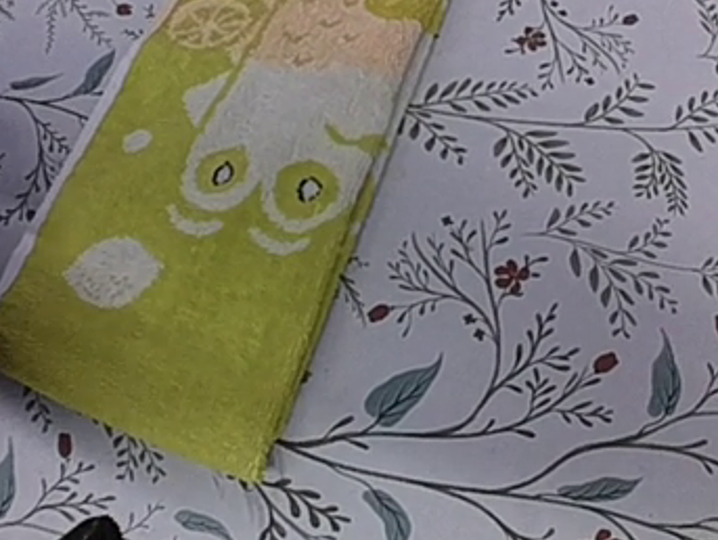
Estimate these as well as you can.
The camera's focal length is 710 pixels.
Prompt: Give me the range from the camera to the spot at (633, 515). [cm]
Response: 22.6 centimetres

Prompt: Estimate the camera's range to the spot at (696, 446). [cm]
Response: 23.2 centimetres

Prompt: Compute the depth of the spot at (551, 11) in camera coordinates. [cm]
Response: 30.5 centimetres

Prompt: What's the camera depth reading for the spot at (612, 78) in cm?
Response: 29.0 centimetres

